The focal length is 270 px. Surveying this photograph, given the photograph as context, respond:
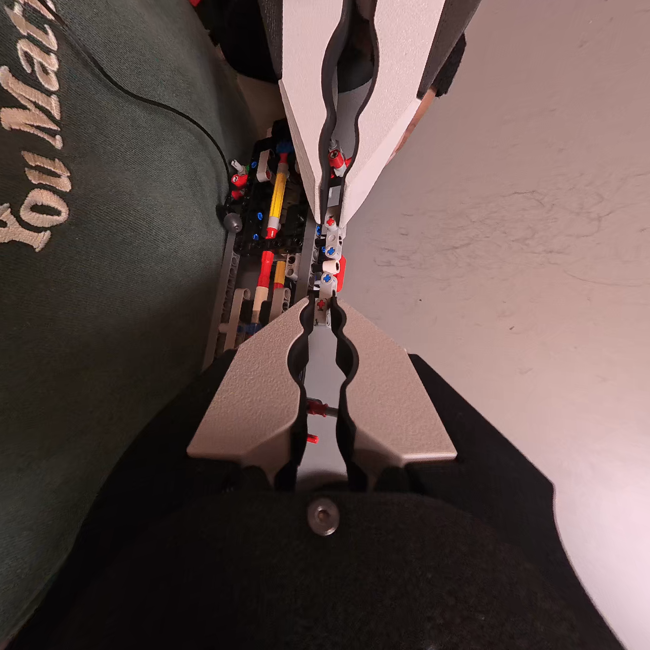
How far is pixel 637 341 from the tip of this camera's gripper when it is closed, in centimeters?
18.1

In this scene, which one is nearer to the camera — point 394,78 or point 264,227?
point 394,78

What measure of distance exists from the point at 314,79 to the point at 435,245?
12.5cm

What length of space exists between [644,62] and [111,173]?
321 mm

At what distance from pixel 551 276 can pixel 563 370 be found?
59 mm

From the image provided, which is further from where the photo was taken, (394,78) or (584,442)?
(584,442)

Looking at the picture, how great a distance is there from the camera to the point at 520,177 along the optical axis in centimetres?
18.7

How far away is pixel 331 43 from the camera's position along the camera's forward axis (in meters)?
0.114

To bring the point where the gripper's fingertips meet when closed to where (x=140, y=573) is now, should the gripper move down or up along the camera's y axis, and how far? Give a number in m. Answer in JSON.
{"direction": "down", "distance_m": 0.053}

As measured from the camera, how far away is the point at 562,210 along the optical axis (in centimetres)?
17.7

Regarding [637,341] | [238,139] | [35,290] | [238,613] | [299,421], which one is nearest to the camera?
[238,613]

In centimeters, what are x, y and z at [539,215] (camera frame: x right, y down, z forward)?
(14.1, -7.3, 18.0)

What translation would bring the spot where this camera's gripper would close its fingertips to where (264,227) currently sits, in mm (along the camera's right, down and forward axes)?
(-42, -54, 39)

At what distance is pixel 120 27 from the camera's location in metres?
0.128

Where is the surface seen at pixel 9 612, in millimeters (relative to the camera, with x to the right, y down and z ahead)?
(-122, 112, 106)

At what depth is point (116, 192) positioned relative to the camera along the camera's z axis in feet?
0.404

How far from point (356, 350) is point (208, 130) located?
0.596ft

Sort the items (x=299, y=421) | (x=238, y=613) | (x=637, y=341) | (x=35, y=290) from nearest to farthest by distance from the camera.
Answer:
(x=238, y=613) → (x=299, y=421) → (x=35, y=290) → (x=637, y=341)

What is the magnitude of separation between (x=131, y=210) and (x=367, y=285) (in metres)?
0.149

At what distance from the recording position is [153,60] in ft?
0.473

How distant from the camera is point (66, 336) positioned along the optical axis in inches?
4.21

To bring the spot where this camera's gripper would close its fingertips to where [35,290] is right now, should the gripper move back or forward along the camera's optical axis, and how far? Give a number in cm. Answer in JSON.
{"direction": "back", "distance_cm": 5.5}

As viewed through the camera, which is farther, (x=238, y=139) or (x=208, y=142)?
(x=238, y=139)

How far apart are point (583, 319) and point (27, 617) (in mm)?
313

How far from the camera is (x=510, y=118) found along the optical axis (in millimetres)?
194

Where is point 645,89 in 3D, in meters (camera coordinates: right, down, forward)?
(0.203, -0.149, 0.173)

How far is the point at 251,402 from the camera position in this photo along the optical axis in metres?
0.076
